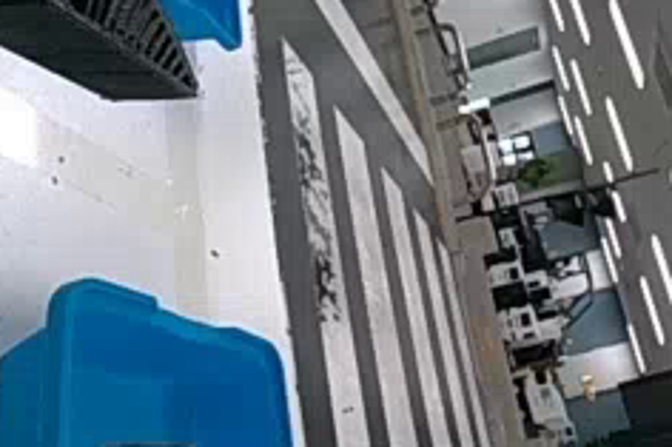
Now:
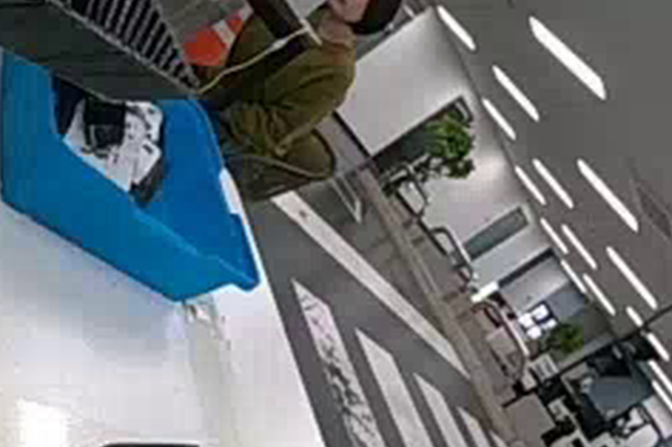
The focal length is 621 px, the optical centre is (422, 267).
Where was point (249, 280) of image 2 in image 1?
[231, 41]
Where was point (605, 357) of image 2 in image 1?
[565, 202]
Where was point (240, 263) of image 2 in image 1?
[226, 23]
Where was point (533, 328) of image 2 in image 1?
[509, 155]
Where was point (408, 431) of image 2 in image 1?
[360, 217]
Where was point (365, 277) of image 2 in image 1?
[358, 55]
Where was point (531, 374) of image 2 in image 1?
[492, 198]
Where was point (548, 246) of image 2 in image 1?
[551, 77]
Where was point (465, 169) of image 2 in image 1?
out of view
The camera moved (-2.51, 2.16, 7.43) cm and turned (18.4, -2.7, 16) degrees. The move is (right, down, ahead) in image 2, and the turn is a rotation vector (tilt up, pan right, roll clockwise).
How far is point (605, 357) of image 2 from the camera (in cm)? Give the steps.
In image 1: (565, 202)
Lens distortion: small
With the camera's turn undone = (565, 202) rotated by (-18.4, 2.7, -16) degrees = (601, 359)
Parallax in x = 601 − 605 = -4 px, too small to triangulate
Estimated depth ≈ 692.3 cm
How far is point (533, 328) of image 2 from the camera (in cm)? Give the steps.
In image 1: (509, 155)
Lens distortion: small
With the camera's turn undone = (509, 155) rotated by (-18.4, 2.7, -16) degrees = (531, 330)
Parallax in x = 531 − 533 = -2 px, too small to triangulate
Estimated depth ≈ 794.1 cm
